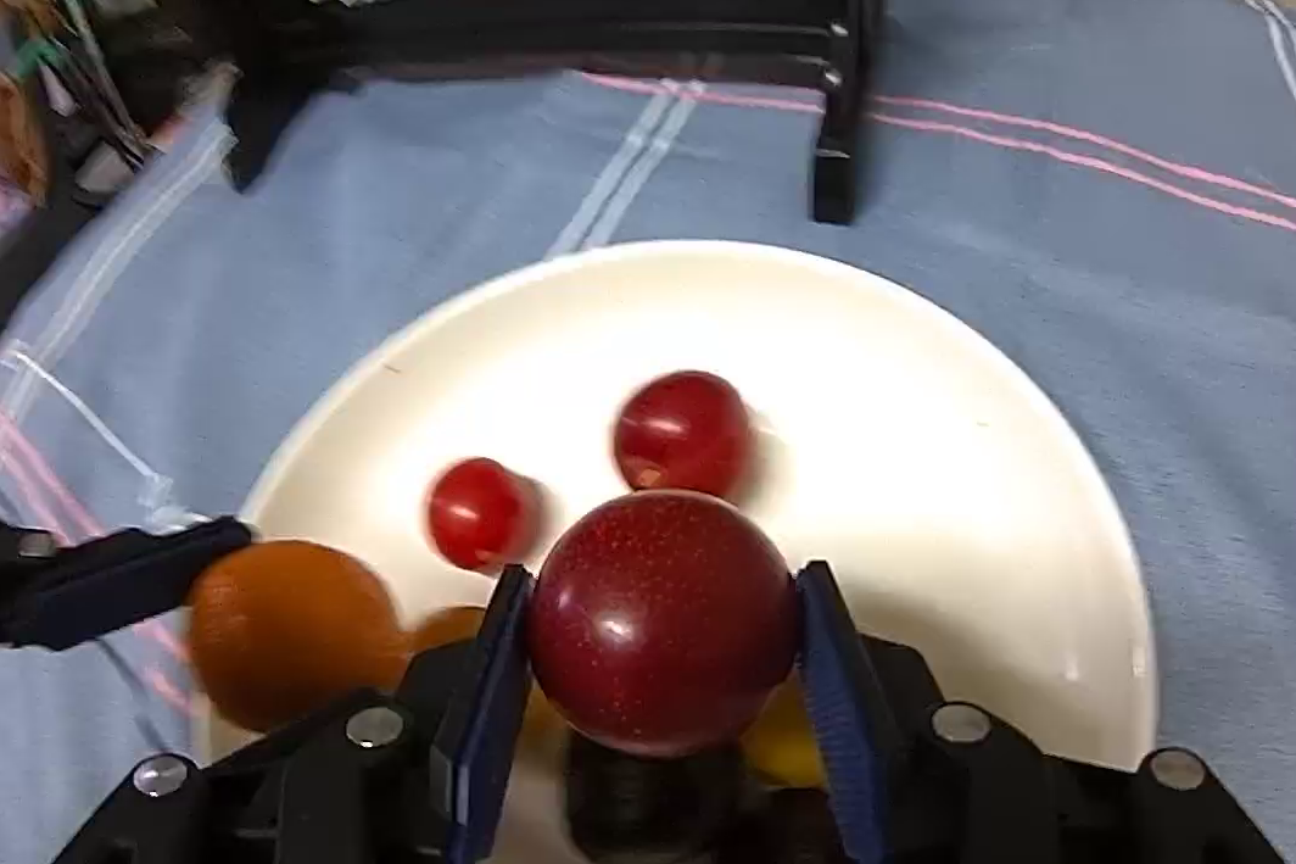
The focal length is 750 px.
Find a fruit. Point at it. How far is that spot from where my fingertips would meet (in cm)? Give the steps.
Where the fingertips would meet: at (676, 600), depth ~ 12.9 cm
Fruit: at (663, 623), depth ~ 9.8 cm
Ahead = object depth - fingertip depth = 9.8 - 12.9 = -3.1 cm
Right of the fingertips ~ -0.2 cm
Down from the fingertips ~ -0.6 cm
Straight-line distance = sqrt(ahead**2 + right**2 + down**2) = sqrt((-3.1)**2 + (-0.2)**2 + (-0.6)**2) = 3.2 cm
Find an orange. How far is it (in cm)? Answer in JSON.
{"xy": [297, 623], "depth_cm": 12.3}
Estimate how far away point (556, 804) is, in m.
0.175
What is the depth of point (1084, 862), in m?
0.063
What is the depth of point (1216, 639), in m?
0.158
